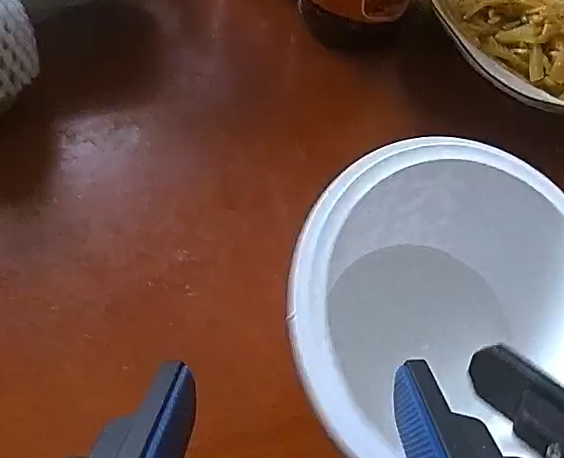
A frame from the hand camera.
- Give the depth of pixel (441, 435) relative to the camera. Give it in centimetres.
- 9 cm
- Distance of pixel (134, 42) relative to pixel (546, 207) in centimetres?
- 21 cm
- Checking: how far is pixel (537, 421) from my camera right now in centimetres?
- 11 cm
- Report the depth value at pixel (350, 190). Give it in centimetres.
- 15 cm
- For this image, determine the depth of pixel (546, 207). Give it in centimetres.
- 16 cm
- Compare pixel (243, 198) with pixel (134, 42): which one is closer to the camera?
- Pixel (243, 198)
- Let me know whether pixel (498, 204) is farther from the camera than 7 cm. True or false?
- True
